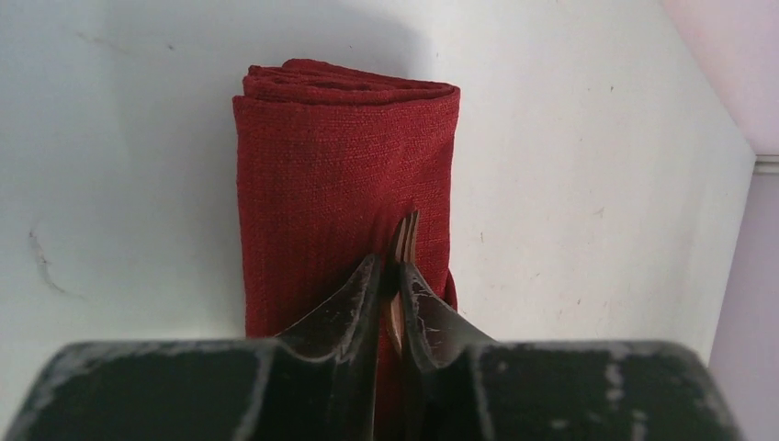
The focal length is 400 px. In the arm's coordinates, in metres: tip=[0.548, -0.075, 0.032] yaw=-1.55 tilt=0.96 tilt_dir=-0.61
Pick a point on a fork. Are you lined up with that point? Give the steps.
Fork: pixel (405, 231)
Where the gripper would land if lowered vertically: (360, 260)
Offset right in the picture ≈ 0.004 m
Offset up in the picture ≈ 0.015 m
Picture right, in the arm's axes = (cos(yaw), sin(yaw)) = (cos(-1.55), sin(-1.55)) = (0.021, -1.000)
Picture up, in the arm's axes = (-sin(yaw), cos(yaw)) = (1.000, 0.021)
Move = offset right × picture right + offset up × picture up = 0.004 × (0.021, -1.000) + 0.015 × (1.000, 0.021) = (0.015, -0.004) m
Goal = tip + move = (0.548, -0.075) + (0.015, -0.004) = (0.563, -0.079) m
Distance to move = √(0.015² + (-0.004)²) = 0.016 m
Lined up (within 0.02 m)? 0.016 < 0.02, so yes
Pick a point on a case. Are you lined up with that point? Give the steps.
Case: pixel (340, 175)
Where the gripper would land if lowered vertically: (360, 260)
Offset right in the picture ≈ -0.027 m
Offset up in the picture ≈ 0.037 m
Picture right, in the arm's axes = (cos(yaw), sin(yaw)) = (cos(-1.55), sin(-1.55)) = (0.021, -1.000)
Picture up, in the arm's axes = (-sin(yaw), cos(yaw)) = (1.000, 0.021)
Move = offset right × picture right + offset up × picture up = -0.027 × (0.021, -1.000) + 0.037 × (1.000, 0.021) = (0.036, 0.028) m
Goal = tip + move = (0.548, -0.075) + (0.036, 0.028) = (0.584, -0.047) m
Distance to move = √(0.036² + 0.028²) = 0.046 m
Lined up (within 0.02 m)? 0.046 ≥ 0.02, so no
